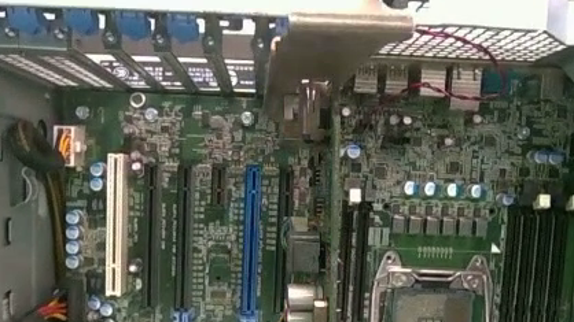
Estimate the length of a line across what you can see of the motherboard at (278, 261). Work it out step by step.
Physical size ≈ 31.8 cm
Edge pixels: (66, 254), (573, 272)
Size in pixels = √((573 − 66)² + (272 − 254)²) = 507 px
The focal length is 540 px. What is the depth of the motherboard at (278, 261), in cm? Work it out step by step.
Distance = focal length × physical size / size in pixels = 540 × 31.8 / 507 = 33.9 cm
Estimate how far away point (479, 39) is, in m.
0.252
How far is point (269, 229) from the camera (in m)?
0.334
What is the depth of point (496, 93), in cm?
32.4
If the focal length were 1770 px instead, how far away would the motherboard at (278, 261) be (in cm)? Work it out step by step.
Distance = focal length × physical size / size in pixels = 1770 × 31.8 / 507 = 111.0 cm
